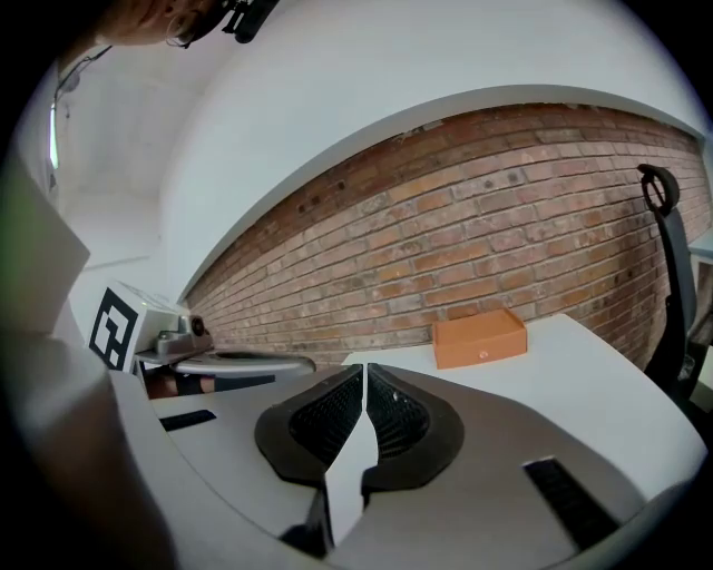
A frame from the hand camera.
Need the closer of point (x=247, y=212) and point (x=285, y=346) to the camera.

point (x=247, y=212)

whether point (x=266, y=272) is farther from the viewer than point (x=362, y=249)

yep

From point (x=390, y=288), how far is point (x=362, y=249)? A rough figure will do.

around 6 inches

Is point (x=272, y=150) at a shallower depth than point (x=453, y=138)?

nope

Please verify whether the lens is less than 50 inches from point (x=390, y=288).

yep

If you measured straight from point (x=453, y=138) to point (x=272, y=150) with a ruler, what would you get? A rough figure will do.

around 24 inches

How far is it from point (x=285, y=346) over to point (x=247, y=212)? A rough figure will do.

around 27 inches

